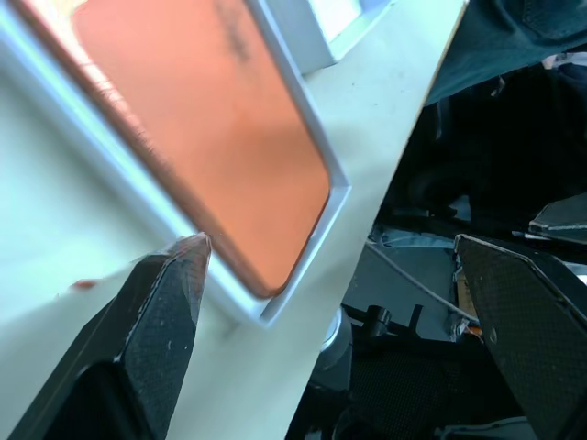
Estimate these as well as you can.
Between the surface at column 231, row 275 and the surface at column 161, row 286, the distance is 63 mm.
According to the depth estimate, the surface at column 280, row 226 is 152 mm from the camera.
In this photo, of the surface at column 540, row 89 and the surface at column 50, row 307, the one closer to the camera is the surface at column 50, row 307.
